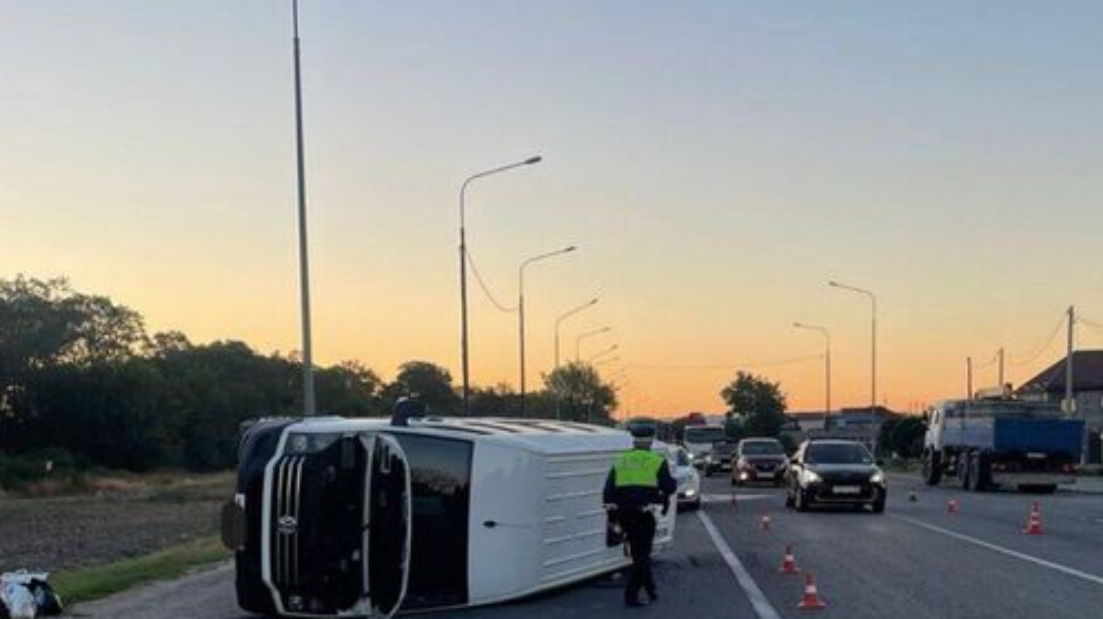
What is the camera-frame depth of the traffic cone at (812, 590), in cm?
1412.5
